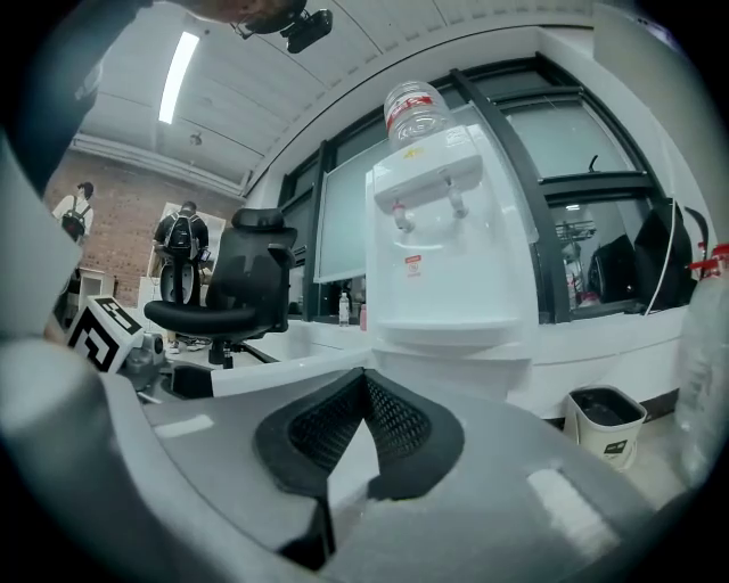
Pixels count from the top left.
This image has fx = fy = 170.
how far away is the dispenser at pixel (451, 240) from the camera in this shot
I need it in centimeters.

28.4 cm

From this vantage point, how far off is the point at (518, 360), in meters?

0.189 m

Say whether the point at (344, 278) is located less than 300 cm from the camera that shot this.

Yep

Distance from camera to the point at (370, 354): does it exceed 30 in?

Nope

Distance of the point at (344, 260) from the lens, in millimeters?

1377 mm

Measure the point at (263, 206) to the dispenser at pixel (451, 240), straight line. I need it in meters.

2.504 m

